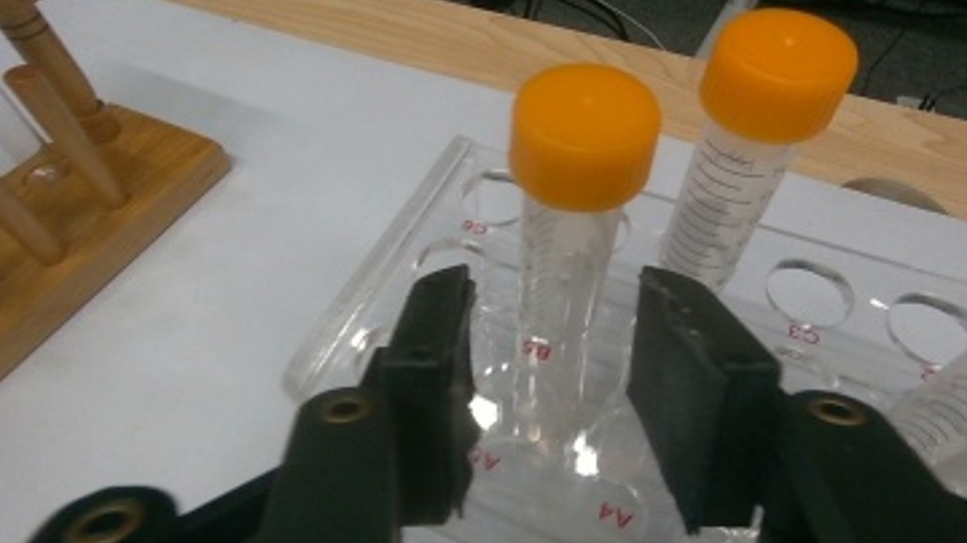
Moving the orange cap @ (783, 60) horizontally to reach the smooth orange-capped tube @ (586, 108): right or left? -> Left.
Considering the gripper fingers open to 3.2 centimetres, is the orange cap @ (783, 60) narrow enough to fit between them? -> Yes.
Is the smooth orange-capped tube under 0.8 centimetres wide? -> No.
